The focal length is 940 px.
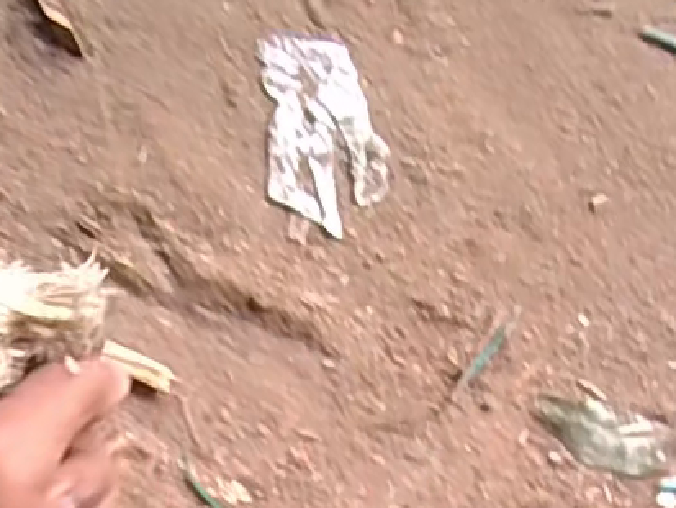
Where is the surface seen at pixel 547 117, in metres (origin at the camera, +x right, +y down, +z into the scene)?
(0.121, -0.079, 0.545)

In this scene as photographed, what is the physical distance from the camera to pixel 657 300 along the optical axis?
0.504 metres

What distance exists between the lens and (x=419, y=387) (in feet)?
1.555

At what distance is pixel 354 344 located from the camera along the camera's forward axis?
0.481 m

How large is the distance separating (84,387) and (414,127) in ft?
1.110

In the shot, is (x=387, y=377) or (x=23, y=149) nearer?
(x=387, y=377)

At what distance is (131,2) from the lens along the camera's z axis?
56.9cm

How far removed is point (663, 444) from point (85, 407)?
0.325 meters

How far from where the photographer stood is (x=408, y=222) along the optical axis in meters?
0.517

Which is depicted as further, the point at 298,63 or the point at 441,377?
the point at 298,63

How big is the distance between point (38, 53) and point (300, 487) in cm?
29.9

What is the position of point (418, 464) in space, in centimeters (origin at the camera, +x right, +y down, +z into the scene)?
(3.9, 10.2, 45.9)

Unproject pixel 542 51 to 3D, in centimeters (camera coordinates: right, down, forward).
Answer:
(12.1, -12.0, 56.0)

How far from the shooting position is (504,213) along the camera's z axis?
0.521m

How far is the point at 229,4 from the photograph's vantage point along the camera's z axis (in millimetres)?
574

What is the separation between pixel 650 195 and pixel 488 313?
4.76 inches

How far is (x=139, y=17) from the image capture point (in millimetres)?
565

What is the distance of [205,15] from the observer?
1.862 ft

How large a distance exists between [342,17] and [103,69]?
146 millimetres

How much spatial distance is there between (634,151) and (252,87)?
0.222m

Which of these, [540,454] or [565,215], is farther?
[565,215]
